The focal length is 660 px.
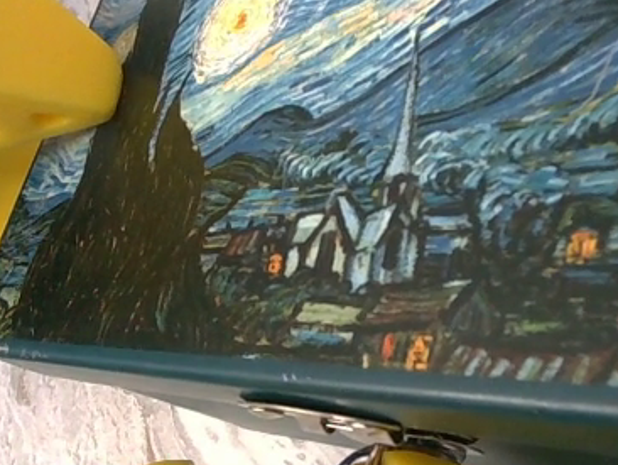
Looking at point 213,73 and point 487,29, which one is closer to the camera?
point 487,29

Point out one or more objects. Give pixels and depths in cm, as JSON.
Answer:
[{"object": "painted box", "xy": [465, 119], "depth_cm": 7.2}]

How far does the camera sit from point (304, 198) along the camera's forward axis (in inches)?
3.25

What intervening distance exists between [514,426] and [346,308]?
2.0 centimetres

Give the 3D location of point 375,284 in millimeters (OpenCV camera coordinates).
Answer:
(7, 6, 70)

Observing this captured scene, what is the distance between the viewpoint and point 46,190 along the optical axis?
0.133 meters

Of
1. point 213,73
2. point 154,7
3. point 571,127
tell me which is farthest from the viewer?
point 154,7

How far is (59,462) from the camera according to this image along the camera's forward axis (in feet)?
0.714

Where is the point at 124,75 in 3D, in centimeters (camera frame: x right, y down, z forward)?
(-3.8, -3.2, 13.3)

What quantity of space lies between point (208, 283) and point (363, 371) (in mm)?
29

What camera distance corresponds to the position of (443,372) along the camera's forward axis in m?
0.061

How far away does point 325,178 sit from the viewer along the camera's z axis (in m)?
0.082

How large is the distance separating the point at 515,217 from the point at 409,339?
15mm

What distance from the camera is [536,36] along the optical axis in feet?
0.231

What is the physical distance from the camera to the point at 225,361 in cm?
8.0

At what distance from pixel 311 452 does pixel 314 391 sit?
0.093 m

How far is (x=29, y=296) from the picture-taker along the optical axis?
11.8 cm
